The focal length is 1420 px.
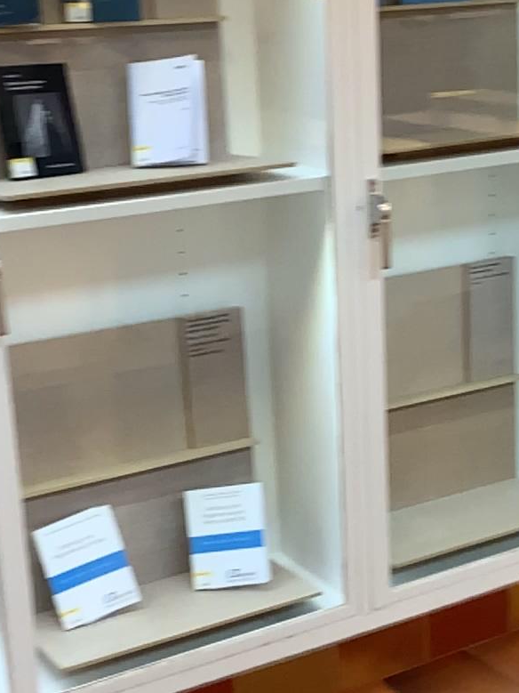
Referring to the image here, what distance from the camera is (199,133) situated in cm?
304

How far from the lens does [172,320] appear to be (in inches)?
126

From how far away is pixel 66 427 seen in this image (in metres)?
3.10

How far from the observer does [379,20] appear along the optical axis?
129 inches

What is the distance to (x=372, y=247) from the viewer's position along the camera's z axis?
3019 mm

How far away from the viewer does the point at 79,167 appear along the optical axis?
9.32ft

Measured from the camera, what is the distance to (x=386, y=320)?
3.46 m

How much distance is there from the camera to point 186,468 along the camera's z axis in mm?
3255

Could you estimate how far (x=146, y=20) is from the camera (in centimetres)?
297
